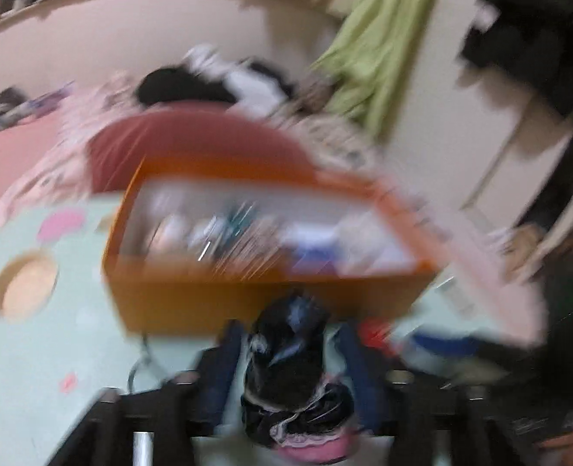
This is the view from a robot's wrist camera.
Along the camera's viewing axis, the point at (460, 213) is 73 centimeters out.
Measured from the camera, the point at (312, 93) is 107 centimeters away.
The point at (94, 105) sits 69 centimeters from the camera.
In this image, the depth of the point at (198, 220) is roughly 23 centimeters.
